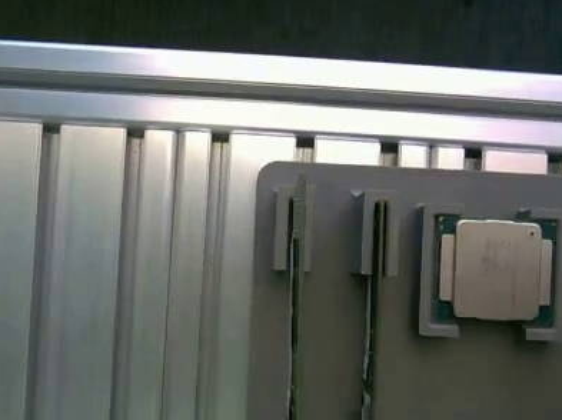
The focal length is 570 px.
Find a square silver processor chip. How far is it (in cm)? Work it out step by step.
Position in the image: (494, 280)
Opposite edges: (440, 266), (541, 273)
Size in pixels = √((541 - 440)² + (273 - 266)²) = 101 px
Actual size ≈ 4.4 cm
Depth = focal length × actual size / size in pixels = 570 × 4.4 / 101 = 24.8 cm
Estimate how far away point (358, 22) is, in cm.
111.8
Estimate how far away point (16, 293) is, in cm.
26.1
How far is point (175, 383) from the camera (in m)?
0.26
